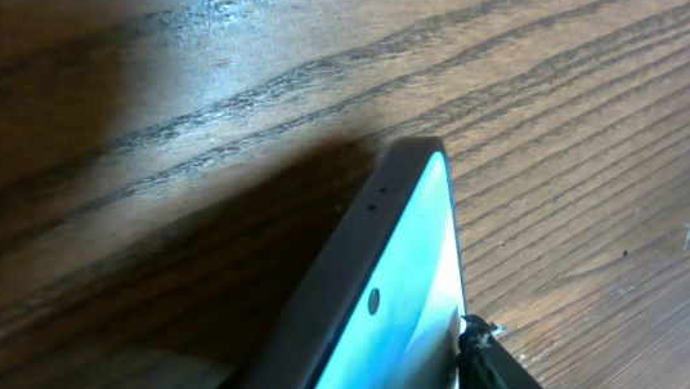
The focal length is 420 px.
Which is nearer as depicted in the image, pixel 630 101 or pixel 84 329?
pixel 84 329

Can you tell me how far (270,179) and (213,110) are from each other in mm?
17

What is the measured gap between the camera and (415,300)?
6.6 centimetres

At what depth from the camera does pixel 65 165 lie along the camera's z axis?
0.218ft

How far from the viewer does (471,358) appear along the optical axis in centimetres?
7.7

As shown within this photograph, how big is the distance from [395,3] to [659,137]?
0.436 ft

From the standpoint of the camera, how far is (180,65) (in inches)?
2.76

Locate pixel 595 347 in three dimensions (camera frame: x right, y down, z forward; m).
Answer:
(0.116, 0.070, 0.185)

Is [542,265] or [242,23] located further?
[542,265]

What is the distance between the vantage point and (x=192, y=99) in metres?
0.072

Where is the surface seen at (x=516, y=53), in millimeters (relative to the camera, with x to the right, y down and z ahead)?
(44, -36, 106)

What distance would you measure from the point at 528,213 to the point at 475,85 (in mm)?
49

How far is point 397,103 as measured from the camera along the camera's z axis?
93 mm

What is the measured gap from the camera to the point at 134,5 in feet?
0.213

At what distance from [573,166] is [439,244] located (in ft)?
0.279

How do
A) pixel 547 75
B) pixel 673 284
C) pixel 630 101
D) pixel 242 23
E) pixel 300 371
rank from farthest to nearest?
pixel 673 284
pixel 630 101
pixel 547 75
pixel 242 23
pixel 300 371

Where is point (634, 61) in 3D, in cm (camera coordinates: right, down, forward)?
(9.5, -4.4, 13.2)

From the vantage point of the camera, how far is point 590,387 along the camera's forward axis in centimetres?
19.6

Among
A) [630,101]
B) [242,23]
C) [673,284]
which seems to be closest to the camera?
[242,23]

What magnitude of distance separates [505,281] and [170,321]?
100 mm

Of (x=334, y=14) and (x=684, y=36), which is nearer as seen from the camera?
(x=334, y=14)

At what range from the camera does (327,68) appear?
0.271 feet
